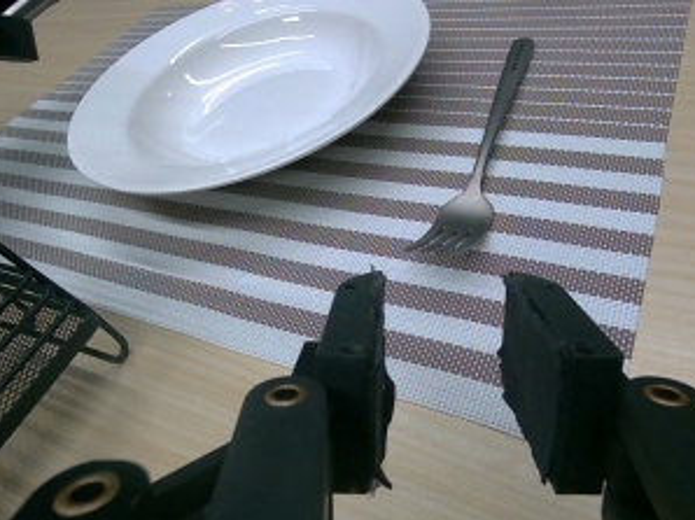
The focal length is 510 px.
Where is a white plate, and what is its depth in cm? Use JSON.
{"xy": [257, 78], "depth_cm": 33.0}
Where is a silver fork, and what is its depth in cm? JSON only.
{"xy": [465, 218], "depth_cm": 22.0}
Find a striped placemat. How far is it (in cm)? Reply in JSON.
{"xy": [220, 262], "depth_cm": 23.9}
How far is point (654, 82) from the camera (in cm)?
25.4
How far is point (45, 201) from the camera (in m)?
0.306
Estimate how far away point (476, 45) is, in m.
0.312
